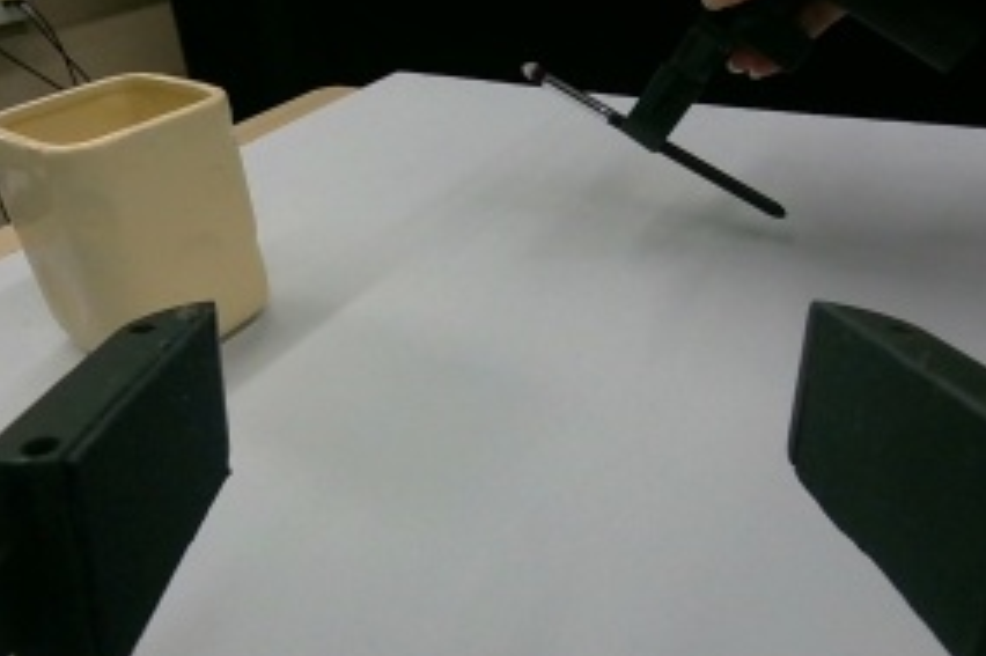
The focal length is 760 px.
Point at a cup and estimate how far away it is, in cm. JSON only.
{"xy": [112, 154], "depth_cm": 28.0}
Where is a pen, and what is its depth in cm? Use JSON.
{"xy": [741, 192], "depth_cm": 41.3}
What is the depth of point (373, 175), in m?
0.522
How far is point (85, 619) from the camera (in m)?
0.068
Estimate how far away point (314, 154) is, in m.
0.566
